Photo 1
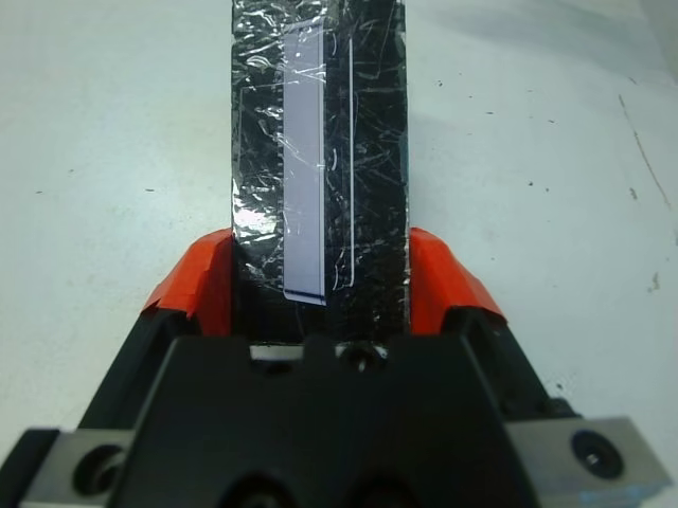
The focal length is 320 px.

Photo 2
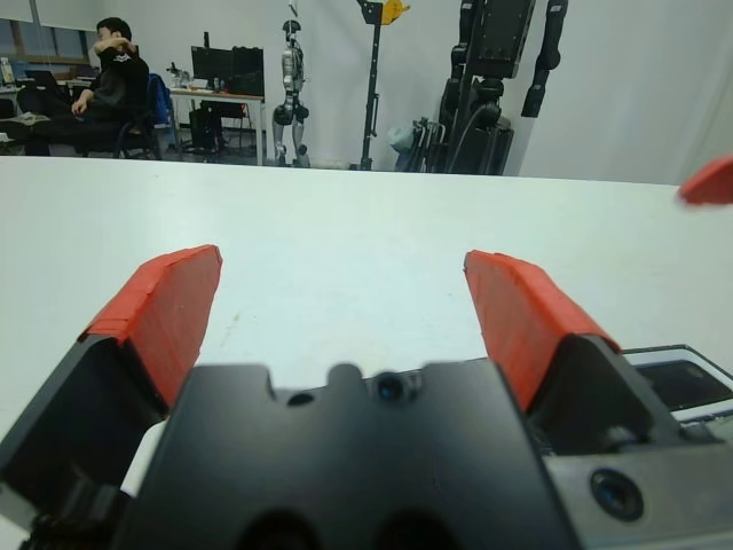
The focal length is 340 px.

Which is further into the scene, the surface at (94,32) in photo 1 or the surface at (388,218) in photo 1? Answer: the surface at (94,32) in photo 1
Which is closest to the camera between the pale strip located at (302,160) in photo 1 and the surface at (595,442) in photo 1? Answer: the surface at (595,442) in photo 1
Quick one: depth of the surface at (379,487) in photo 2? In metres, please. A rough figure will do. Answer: 0.04 metres
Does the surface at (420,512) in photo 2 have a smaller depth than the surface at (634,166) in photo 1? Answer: yes
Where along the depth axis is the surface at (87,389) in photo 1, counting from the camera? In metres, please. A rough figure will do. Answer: 0.11 metres
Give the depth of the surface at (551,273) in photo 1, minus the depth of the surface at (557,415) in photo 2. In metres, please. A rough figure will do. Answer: 0.07 metres
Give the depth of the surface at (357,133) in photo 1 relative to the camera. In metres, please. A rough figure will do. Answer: 0.11 metres
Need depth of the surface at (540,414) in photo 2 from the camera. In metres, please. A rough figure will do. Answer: 0.08 metres
